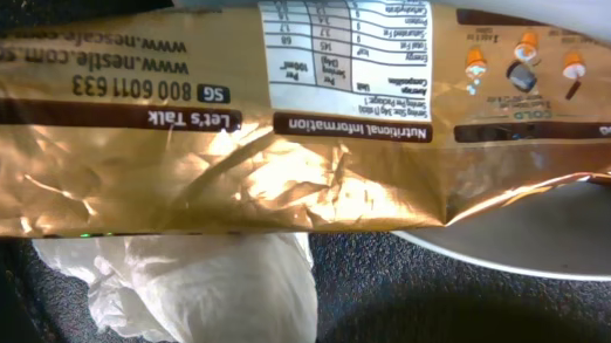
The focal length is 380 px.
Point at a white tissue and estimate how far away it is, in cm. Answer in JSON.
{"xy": [212, 294], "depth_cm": 8.0}
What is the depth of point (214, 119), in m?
0.062
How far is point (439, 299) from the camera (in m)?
0.110
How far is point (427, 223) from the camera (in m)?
0.071
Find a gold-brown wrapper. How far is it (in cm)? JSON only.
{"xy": [234, 136], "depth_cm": 6.3}
